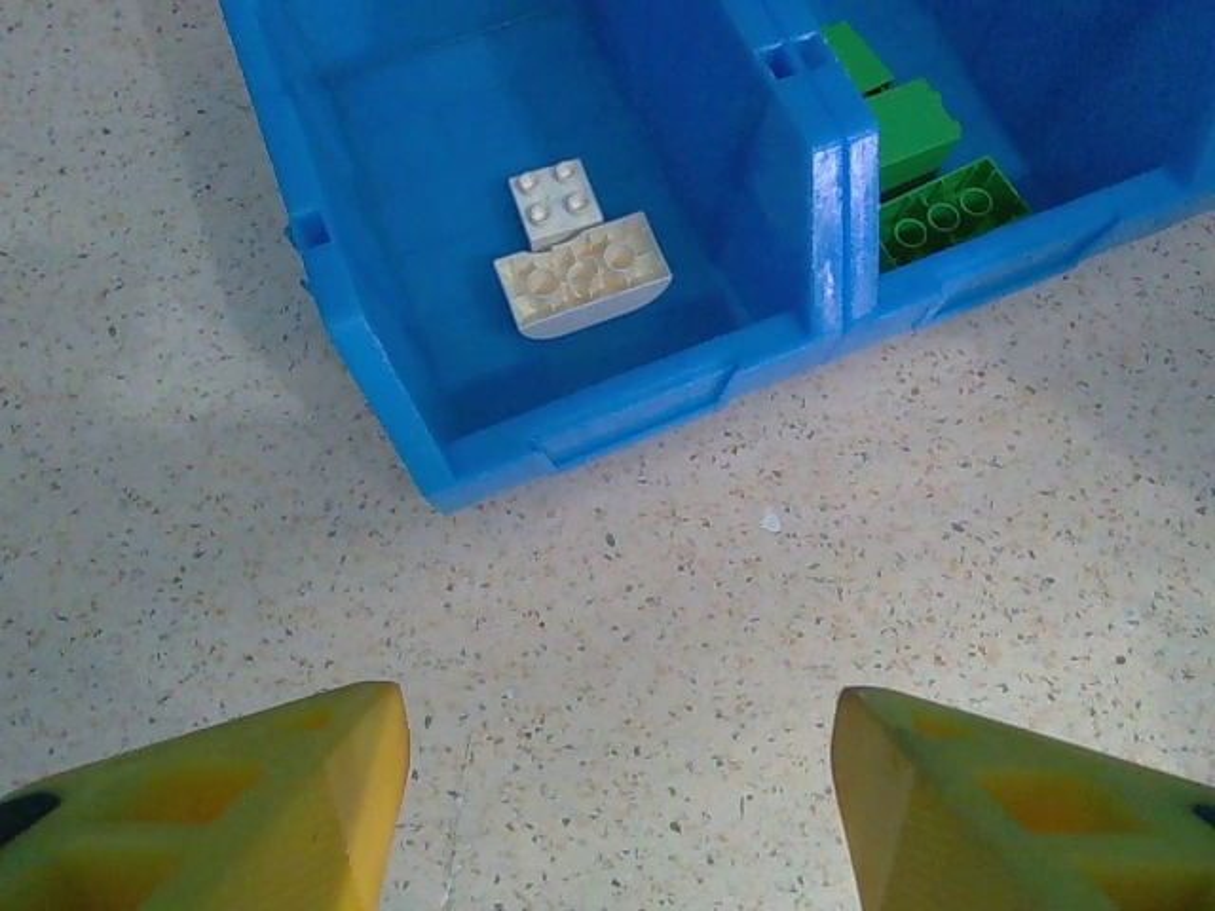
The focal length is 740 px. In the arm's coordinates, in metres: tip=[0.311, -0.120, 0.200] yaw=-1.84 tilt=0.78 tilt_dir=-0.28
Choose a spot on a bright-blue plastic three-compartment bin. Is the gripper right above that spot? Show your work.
Bright-blue plastic three-compartment bin: pixel (714, 118)
Where the gripper would land: (613, 702)
Offset right in the image ~ 0.035 m
Offset up in the image ~ 0.194 m
Image right, in the arm's axes = (cos(yaw), sin(yaw)) = (cos(-1.84), sin(-1.84)) = (-0.266, -0.964)
Image up, in the arm's axes = (-sin(yaw), cos(yaw)) = (0.964, -0.266)
Move = offset right * image right + offset up * image up = 0.035 * (-0.266, -0.964) + 0.194 * (0.964, -0.266) = (0.178, -0.085) m
New position = tip + move = (0.311, -0.120) + (0.178, -0.085) = (0.489, -0.205) m
Distance to move = sqrt(0.178**2 + (-0.085)**2) = 0.197 m
Lined up (within 0.02 m)? 0.197 >= 0.02, so no
